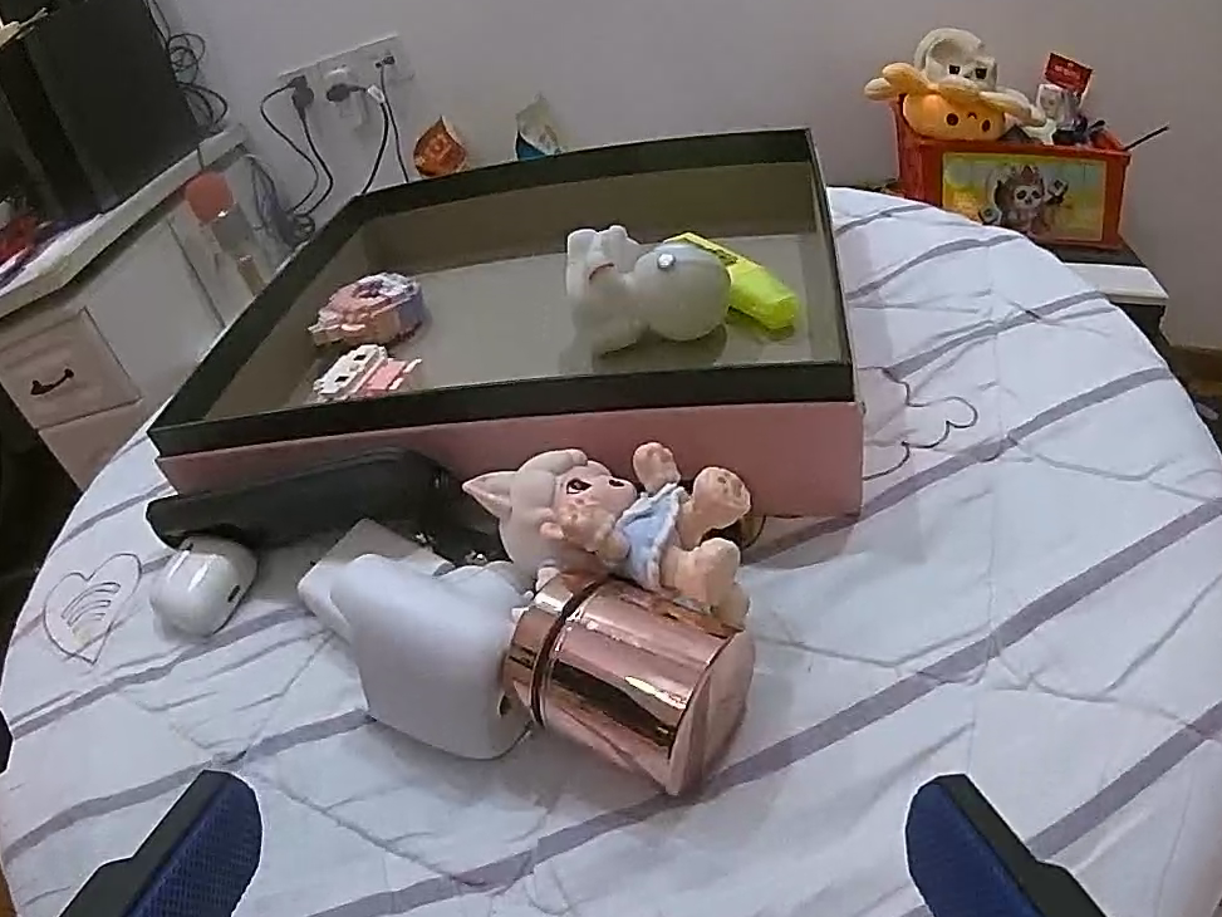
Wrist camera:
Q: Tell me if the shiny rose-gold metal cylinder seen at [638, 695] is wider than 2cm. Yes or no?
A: Yes.
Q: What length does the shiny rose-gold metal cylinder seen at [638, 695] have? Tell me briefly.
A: I'd guess 6.5cm.
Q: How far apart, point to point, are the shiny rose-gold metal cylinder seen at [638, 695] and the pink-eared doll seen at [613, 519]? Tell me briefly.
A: 5.0cm or so.
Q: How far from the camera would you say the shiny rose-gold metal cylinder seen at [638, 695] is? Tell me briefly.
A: Roughly 18.3cm.
